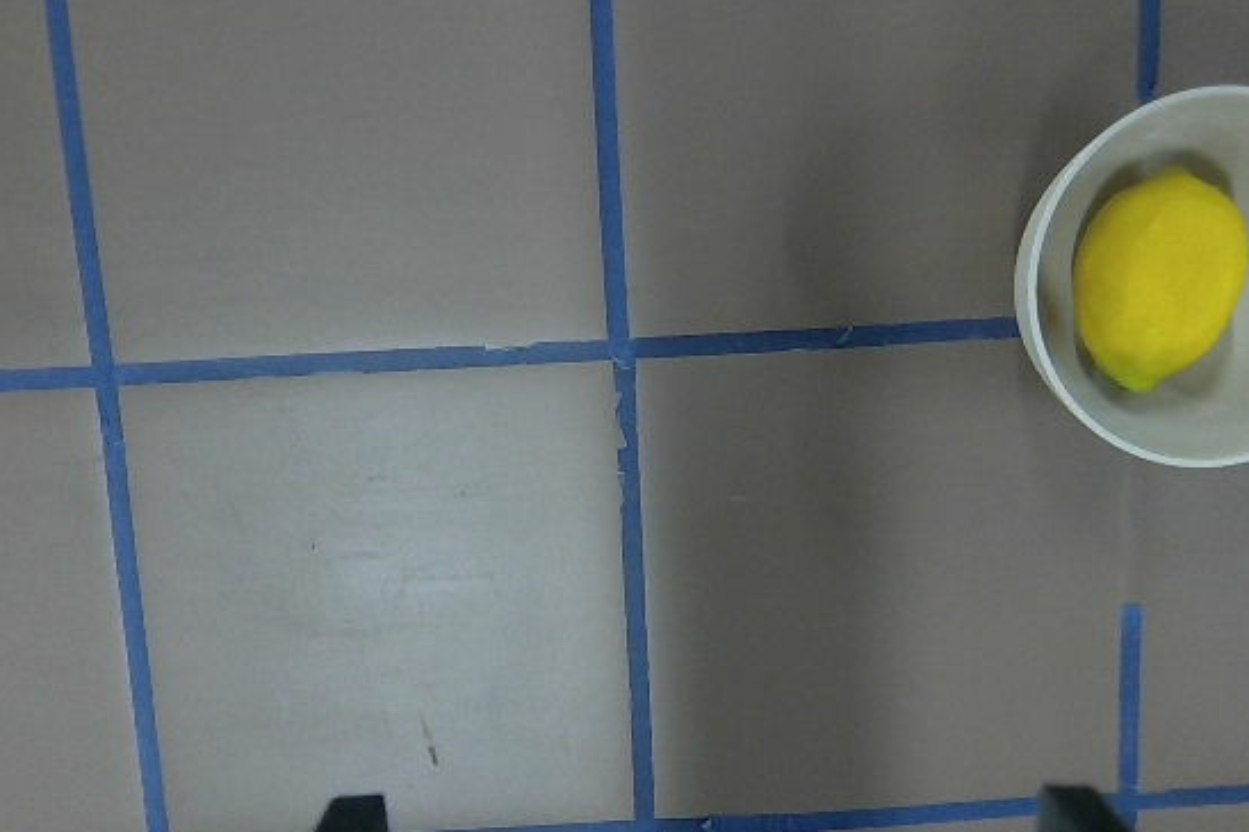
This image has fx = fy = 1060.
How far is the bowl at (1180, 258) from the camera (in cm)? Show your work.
True size ≈ 14.6 cm
Edges: (1180, 94), (1180, 466)
Size in pixels = 466 − 94 = 372 px
Depth = focal length × true size / size in pixels = 1060 × 14.6 / 372 = 41.6 cm
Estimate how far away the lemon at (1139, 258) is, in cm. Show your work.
True size ≈ 7.0 cm
Edges: (1095, 214), (1218, 337)
Size in pixels = √((1218 − 1095)² + (337 − 214)²) = 174 px
Depth = focal length × true size / size in pixels = 1060 × 7.0 / 174 = 42.6 cm
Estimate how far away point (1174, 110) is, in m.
0.41
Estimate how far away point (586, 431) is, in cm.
49.1
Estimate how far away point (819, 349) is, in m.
0.49
